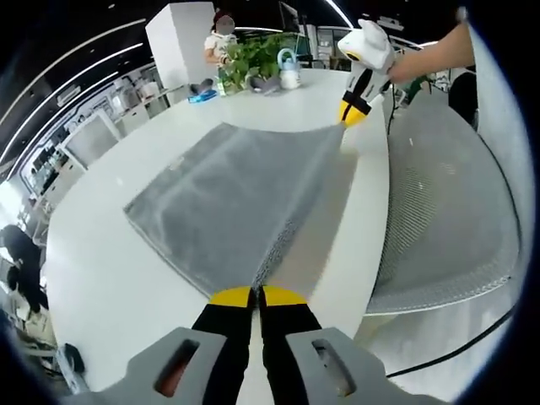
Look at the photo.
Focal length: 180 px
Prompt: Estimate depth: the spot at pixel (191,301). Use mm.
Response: Approximately 171 millimetres.

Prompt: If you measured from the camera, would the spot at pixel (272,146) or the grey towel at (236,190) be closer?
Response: The closer one is the grey towel at (236,190).

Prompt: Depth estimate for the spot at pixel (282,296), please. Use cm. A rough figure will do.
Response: Maybe 9 centimetres.

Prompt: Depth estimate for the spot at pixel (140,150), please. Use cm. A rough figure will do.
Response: 51 centimetres.

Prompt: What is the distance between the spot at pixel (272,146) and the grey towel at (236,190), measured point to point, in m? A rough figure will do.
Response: I'd say 0.13 metres.

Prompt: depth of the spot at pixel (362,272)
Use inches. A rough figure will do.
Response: I'd say 7 inches.

